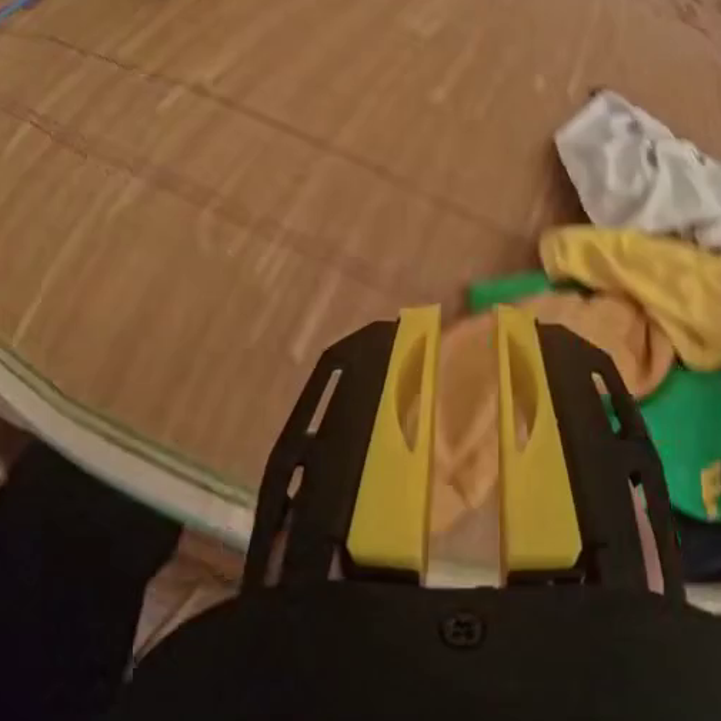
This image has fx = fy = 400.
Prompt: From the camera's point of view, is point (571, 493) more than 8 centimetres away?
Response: no

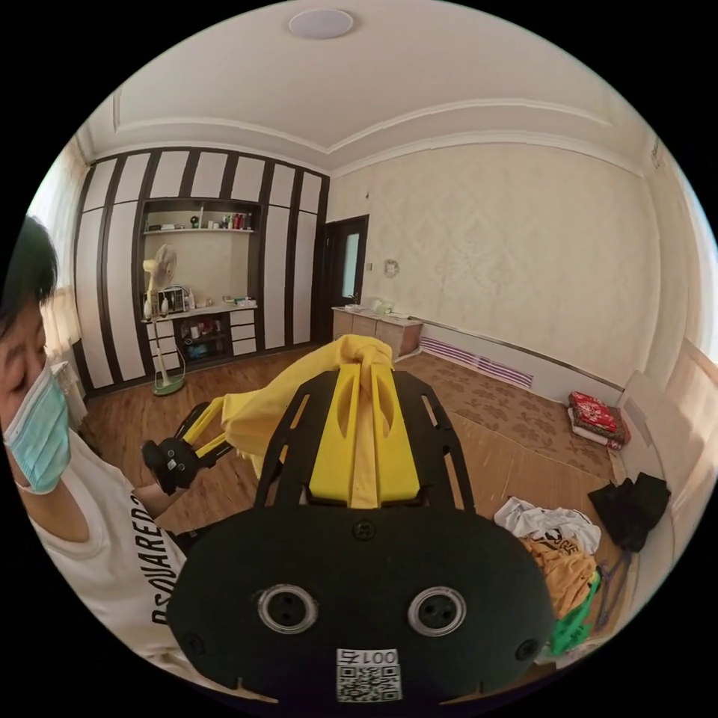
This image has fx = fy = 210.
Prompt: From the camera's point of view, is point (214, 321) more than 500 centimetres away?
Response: no

